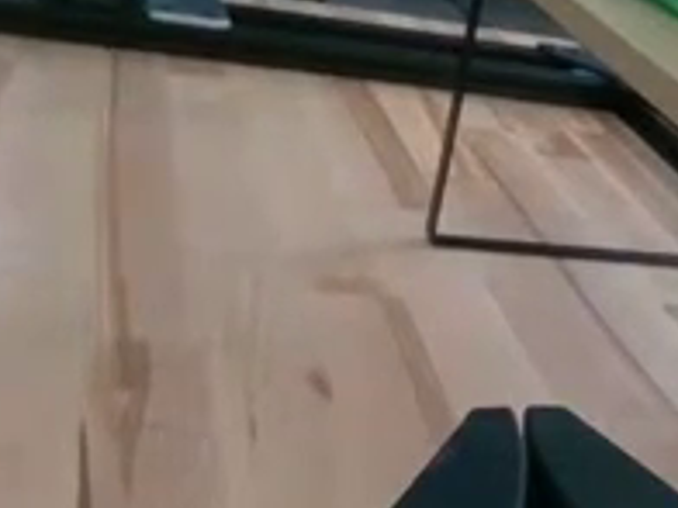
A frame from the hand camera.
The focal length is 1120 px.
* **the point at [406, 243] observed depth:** 541 mm
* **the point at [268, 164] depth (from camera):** 595 mm
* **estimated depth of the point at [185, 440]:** 371 mm
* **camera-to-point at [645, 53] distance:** 348 mm
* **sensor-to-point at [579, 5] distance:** 398 mm
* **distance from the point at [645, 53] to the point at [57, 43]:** 458 mm
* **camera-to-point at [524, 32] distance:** 861 mm
